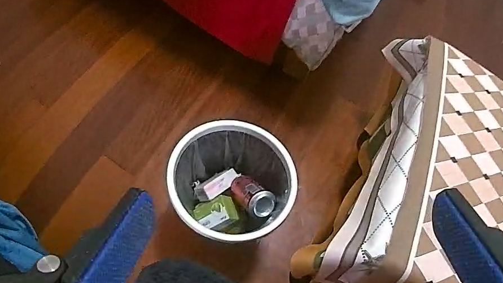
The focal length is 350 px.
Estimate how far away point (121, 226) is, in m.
0.096
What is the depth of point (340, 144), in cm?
107.0
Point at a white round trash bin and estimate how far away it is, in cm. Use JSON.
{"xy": [182, 159], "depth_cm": 65.4}
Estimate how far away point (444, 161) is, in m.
0.572
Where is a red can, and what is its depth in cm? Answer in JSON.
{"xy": [253, 196], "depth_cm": 67.8}
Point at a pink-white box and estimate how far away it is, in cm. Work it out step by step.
Location: (218, 183)
Edges: (194, 196), (239, 174)
Span in pixels = sqrt((239 - 194)^2 + (196 - 174)^2) = 50 px
True span ≈ 11.4 cm
Distance = focal length * true span / span in pixels = 350 * 11.4 / 50 = 79.8 cm
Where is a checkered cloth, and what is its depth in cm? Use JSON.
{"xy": [475, 136], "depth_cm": 63.0}
